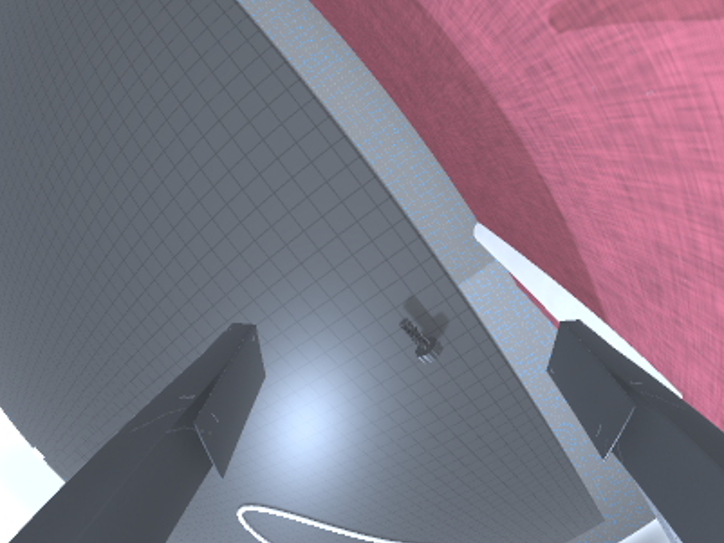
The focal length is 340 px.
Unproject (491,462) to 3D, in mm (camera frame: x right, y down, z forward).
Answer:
(129, 197, 287)

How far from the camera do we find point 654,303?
9.08 inches

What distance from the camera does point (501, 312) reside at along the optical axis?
4.042 ft

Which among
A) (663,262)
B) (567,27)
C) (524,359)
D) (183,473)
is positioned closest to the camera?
(183,473)

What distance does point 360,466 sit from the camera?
0.29m

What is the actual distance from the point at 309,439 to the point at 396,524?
18.9 centimetres

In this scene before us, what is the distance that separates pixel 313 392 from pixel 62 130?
32.6 cm

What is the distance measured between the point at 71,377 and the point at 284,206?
0.37 m

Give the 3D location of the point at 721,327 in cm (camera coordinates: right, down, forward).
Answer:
(25.1, 4.4, 13.6)

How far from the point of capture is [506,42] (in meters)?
0.21

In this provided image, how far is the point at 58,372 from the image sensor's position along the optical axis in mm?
297

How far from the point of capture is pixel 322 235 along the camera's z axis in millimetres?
217

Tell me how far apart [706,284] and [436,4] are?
34.1 centimetres

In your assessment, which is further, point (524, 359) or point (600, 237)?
point (524, 359)

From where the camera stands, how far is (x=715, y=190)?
9.9 centimetres

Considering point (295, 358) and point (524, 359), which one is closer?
point (295, 358)

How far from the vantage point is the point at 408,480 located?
0.982 ft
